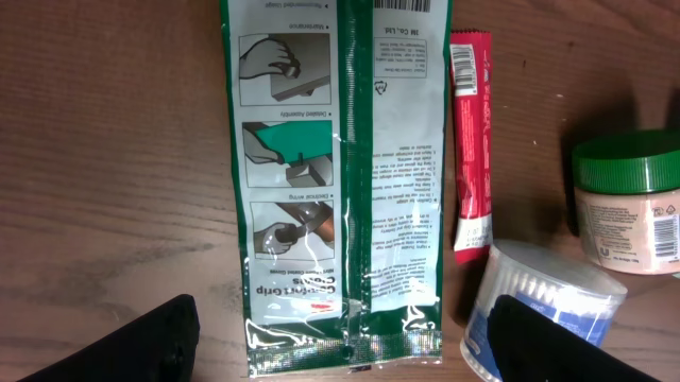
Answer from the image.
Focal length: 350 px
Sweeping your eyes across this photo in one direction, from which side, right or left, should you start so that the green-and-white package is seen before the red wrapper?
=> Left
Viewing this photo upside down, on which side of the green-and-white package does the red wrapper appear: left or right?
=> Left
